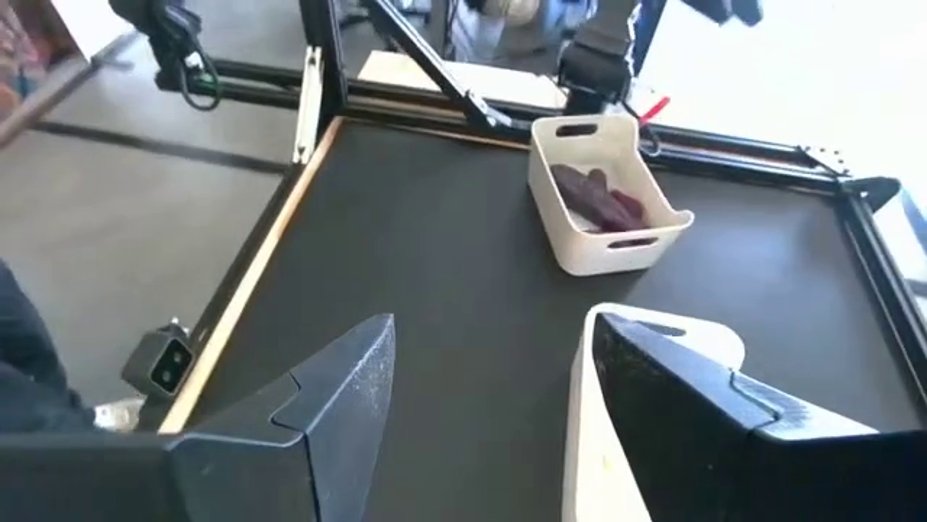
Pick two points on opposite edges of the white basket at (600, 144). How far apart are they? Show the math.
True span ≈ 15.0 cm
Edges: (540, 212), (651, 172)
Apparent span = sqrt((651 - 540)^2 + (212 - 172)^2) = 118 px
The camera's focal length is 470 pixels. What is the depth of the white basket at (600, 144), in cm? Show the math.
Depth = focal length * true span / apparent span = 470 * 15.0 / 118 = 59.7 cm
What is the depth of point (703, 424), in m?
0.07
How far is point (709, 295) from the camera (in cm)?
54.7
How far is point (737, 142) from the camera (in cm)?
70.4
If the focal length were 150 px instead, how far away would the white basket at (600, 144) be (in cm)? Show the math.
Depth = focal length * true span / apparent span = 150 * 15.0 / 118 = 19.1 cm
